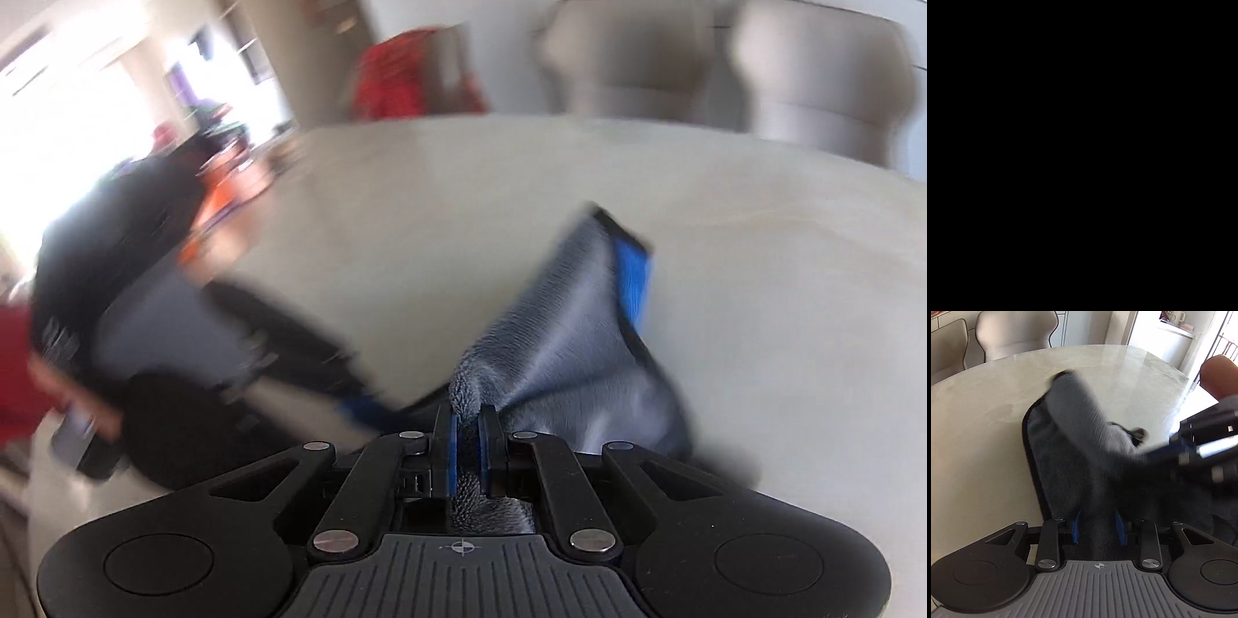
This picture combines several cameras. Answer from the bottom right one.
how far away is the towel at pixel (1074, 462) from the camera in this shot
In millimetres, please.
around 179 mm

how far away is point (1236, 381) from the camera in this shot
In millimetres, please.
around 542 mm

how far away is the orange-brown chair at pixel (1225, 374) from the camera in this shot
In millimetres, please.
around 569 mm

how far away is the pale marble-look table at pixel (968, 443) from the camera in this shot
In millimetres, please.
around 197 mm

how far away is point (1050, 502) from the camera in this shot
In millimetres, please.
around 164 mm

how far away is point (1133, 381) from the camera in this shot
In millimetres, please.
around 340 mm

